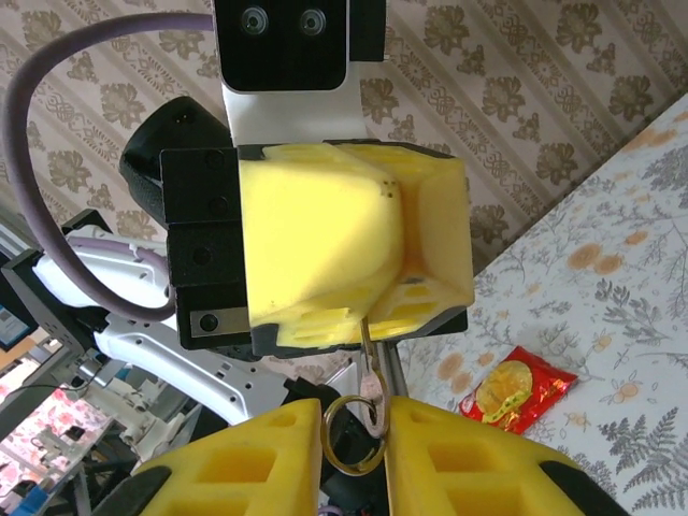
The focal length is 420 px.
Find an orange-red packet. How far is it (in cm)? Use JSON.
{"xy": [524, 386], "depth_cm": 38.2}
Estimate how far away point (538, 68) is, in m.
0.63
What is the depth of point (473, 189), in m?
0.68
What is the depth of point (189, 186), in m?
0.13
